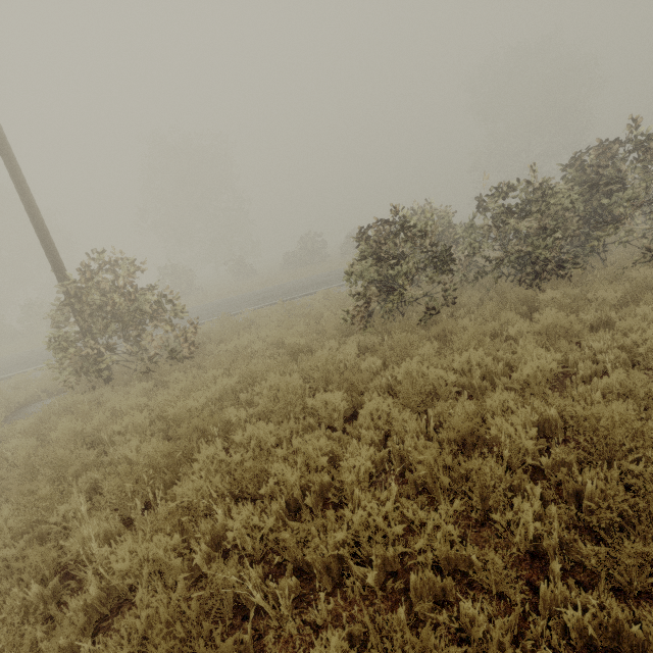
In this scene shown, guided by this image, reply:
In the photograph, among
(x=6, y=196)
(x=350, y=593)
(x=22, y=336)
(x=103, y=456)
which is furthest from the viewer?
(x=6, y=196)

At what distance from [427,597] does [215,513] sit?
2.23 meters

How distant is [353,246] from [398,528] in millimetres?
29143

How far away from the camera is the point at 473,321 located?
24.5 ft

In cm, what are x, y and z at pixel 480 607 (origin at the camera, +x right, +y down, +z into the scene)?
(108, 198, 230)

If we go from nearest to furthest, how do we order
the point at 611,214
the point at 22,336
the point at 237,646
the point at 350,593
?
1. the point at 237,646
2. the point at 350,593
3. the point at 611,214
4. the point at 22,336

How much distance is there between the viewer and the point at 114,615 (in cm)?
302

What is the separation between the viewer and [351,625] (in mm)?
2529

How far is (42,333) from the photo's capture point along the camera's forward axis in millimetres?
24516

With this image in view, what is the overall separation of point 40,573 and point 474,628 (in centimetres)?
405

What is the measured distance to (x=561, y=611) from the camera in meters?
2.24

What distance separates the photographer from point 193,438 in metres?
4.78

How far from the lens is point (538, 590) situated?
2.48 meters

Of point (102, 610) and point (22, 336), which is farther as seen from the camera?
point (22, 336)

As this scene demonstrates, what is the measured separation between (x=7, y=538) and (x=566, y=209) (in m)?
12.0

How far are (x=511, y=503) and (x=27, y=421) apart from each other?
30.3 ft

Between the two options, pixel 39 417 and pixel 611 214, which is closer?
pixel 39 417

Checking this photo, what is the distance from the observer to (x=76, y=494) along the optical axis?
3926mm

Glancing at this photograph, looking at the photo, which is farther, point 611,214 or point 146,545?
point 611,214

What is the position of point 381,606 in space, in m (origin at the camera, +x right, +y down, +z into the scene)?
(0.44, 2.24, 2.61)

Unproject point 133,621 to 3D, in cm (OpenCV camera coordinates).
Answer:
(-142, 217, 240)
